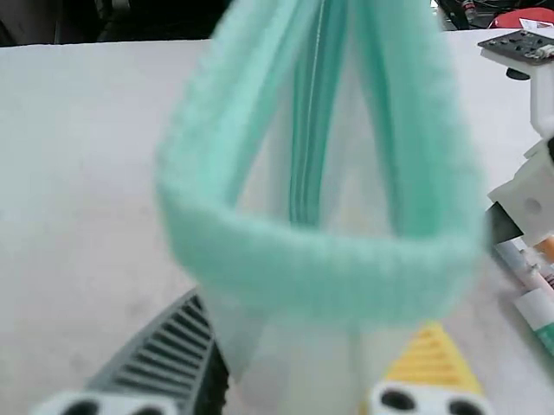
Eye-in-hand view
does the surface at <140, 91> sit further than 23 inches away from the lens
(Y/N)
N

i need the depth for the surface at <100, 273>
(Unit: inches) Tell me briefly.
Maybe 10.1 inches.

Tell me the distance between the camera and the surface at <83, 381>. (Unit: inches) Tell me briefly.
Roughly 8.6 inches from the viewpoint.

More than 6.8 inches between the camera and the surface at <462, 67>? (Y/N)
Y

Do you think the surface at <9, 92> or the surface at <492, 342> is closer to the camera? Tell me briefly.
I'd say the surface at <492, 342>.

